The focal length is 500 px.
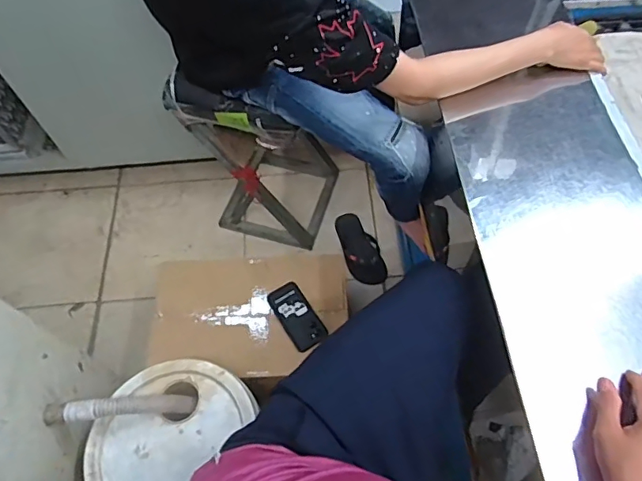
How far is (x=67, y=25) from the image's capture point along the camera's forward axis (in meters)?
1.238

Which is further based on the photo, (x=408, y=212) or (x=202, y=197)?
(x=202, y=197)

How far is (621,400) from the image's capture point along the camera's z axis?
52.6 cm

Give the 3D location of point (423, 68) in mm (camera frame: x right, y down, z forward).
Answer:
(159, -265, 747)

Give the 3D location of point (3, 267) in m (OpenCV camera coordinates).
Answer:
(-0.883, 0.071, 1.501)

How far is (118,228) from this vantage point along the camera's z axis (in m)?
1.547

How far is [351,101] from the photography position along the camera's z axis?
33.91 inches

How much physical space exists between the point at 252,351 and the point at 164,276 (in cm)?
28.2

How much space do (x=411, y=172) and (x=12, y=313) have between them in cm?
68.4

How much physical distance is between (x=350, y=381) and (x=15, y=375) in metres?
0.566

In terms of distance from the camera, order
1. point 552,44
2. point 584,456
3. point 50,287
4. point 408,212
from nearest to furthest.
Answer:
point 584,456, point 552,44, point 408,212, point 50,287

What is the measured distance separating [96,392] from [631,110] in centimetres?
114.4

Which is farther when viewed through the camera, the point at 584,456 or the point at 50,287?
the point at 50,287

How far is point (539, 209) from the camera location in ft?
2.275

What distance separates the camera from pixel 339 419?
588 mm

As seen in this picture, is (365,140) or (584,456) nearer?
(584,456)

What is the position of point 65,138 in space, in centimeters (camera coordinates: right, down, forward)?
(-70.0, -28.6, 144.7)

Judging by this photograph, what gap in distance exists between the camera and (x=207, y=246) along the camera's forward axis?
1.519 meters

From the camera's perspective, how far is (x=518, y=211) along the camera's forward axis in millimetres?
693

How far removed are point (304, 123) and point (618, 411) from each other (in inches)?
27.00

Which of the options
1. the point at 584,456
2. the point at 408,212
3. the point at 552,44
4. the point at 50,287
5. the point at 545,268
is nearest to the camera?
the point at 584,456

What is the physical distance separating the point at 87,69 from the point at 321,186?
69.2 cm

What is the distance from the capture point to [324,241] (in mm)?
1508
